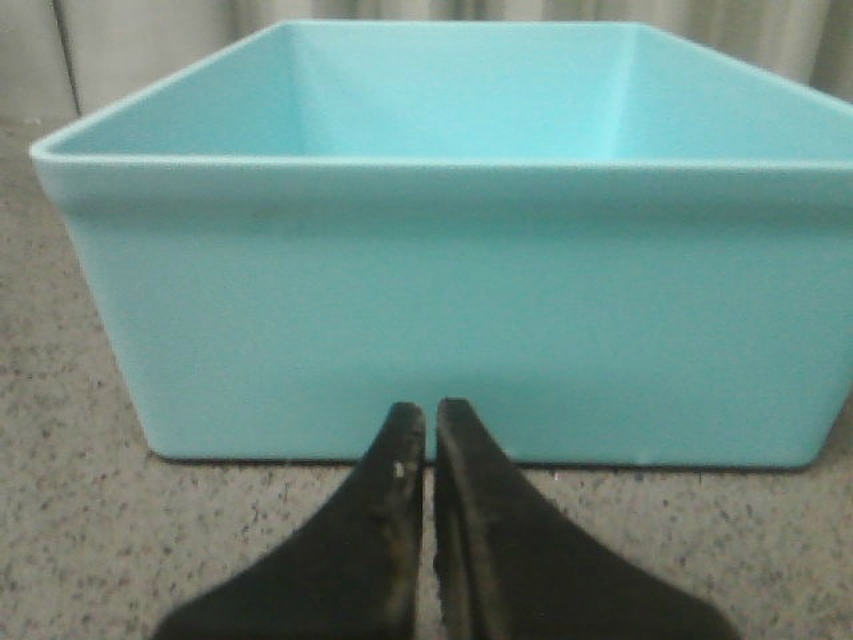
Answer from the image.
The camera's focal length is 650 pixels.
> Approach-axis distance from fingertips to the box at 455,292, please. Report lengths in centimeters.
7.0 cm
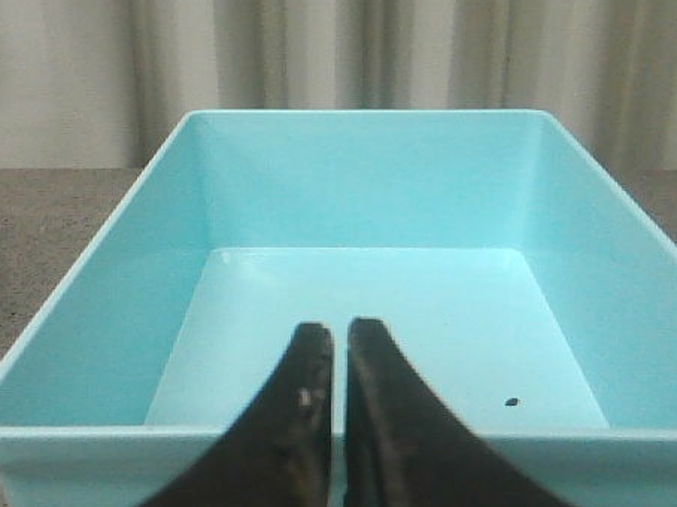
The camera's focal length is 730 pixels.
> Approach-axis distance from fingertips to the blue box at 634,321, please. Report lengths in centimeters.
18.1 cm
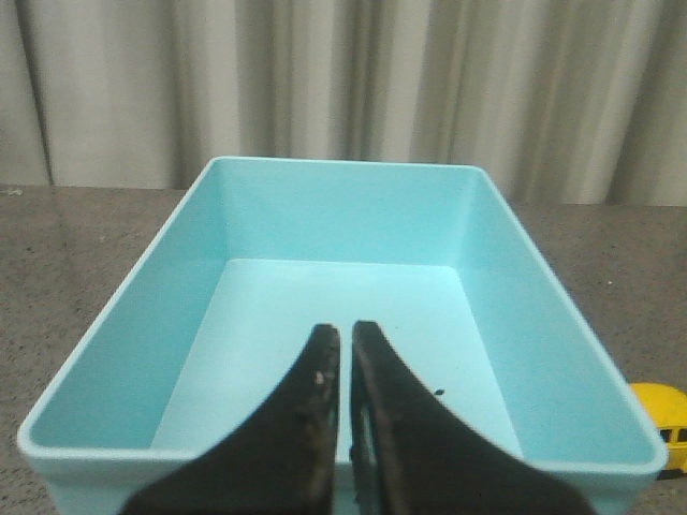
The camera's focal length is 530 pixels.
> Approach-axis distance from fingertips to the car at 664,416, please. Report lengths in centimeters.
15.2 cm
